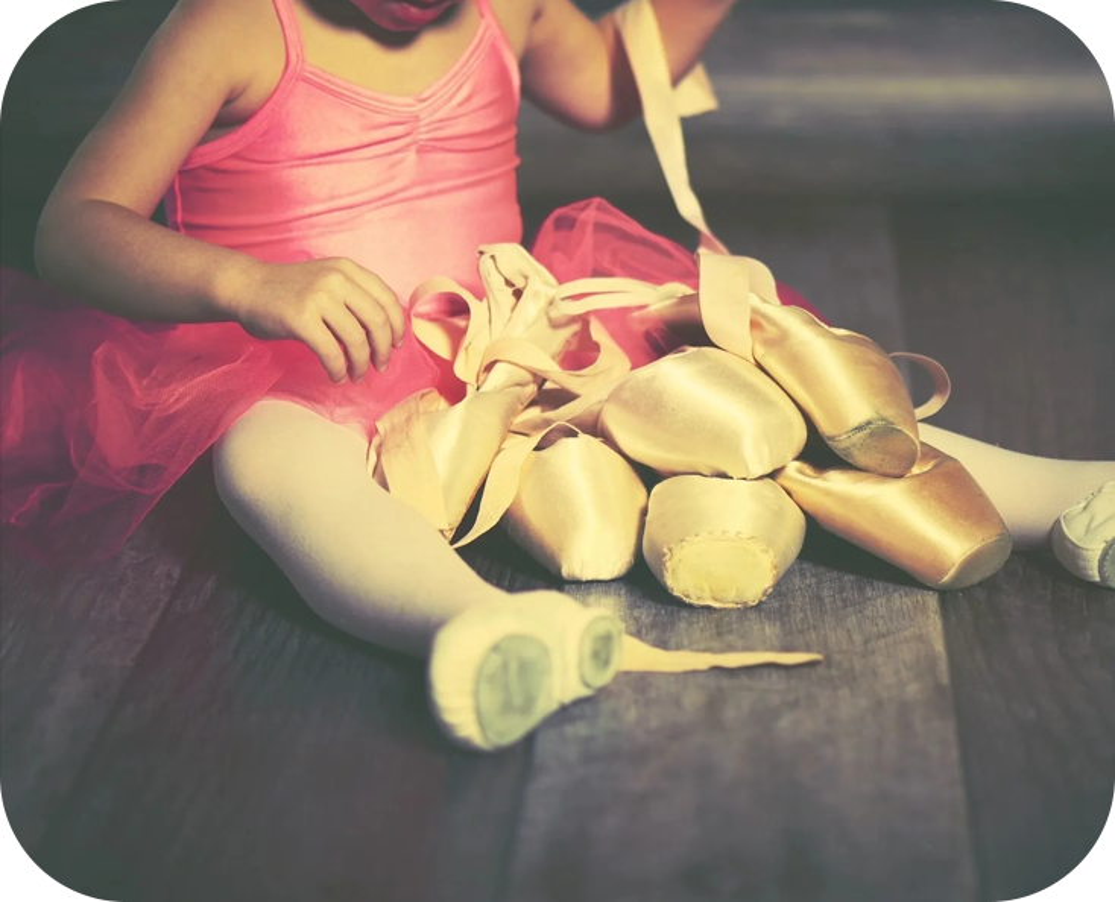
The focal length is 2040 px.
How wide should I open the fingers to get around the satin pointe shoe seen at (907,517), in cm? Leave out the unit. 6.2
